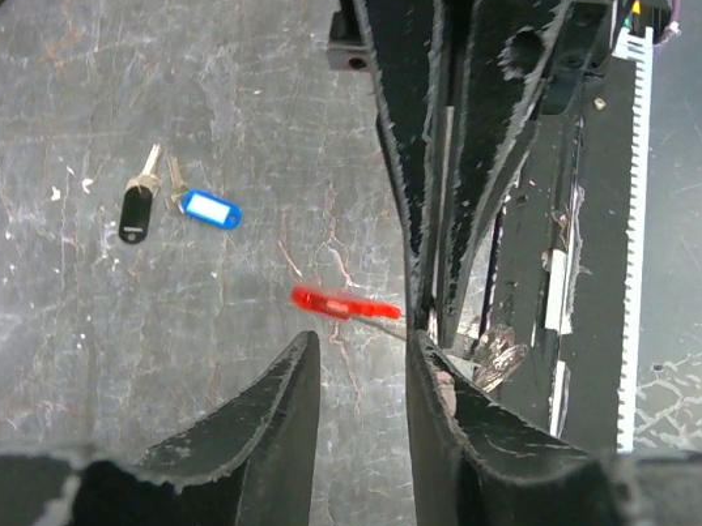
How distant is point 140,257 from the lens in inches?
17.24

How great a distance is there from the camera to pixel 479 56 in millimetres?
120

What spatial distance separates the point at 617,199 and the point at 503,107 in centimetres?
42.0

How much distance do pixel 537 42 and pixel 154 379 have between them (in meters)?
0.37

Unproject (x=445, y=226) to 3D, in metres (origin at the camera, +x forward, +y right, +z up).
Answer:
(0.141, 0.024, 0.009)

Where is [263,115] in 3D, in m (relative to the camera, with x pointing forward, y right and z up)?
(0.489, -0.075, 0.126)

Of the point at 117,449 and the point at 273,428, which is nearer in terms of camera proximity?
the point at 273,428

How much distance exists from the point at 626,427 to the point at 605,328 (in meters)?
0.08

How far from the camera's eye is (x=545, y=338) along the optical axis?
44.6cm

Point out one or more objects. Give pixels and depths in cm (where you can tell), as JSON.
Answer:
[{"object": "keyring", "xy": [344, 303]}, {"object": "table", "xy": [3, 351], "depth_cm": 40.7}]

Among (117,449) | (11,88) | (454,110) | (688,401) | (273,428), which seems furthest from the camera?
(11,88)

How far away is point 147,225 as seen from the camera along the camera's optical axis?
0.45 meters

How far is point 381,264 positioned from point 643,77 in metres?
0.33

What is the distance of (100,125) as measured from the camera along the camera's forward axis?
47.1cm

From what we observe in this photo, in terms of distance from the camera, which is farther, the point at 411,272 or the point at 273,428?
the point at 411,272

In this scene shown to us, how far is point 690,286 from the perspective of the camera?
47.1cm

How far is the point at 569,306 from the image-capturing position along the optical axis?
1.488 ft

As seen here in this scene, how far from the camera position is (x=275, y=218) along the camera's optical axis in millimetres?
459
